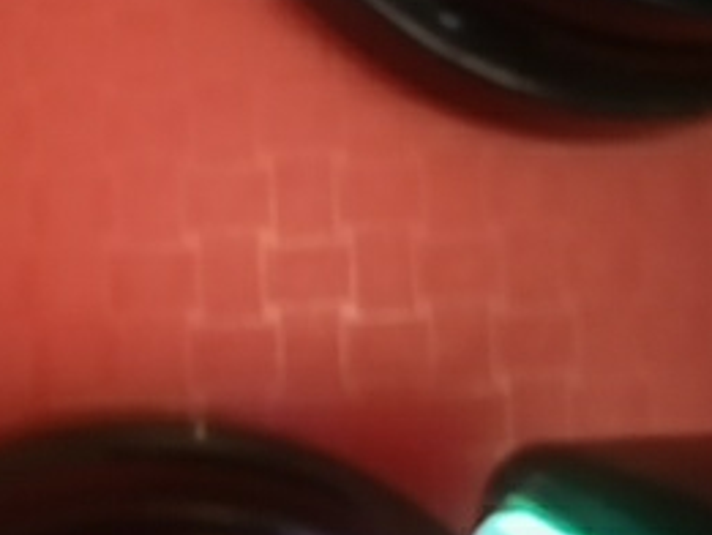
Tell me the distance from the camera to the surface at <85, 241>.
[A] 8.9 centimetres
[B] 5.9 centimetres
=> A
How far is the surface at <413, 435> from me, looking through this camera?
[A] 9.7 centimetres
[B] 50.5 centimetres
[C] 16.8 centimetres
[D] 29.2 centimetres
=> A
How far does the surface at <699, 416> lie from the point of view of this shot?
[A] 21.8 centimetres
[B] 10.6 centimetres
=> B
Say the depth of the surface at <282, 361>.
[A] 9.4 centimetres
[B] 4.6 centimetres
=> A
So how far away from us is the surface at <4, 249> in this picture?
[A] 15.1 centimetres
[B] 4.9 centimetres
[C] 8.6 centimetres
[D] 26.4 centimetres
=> C
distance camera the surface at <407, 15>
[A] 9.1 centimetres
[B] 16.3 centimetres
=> A
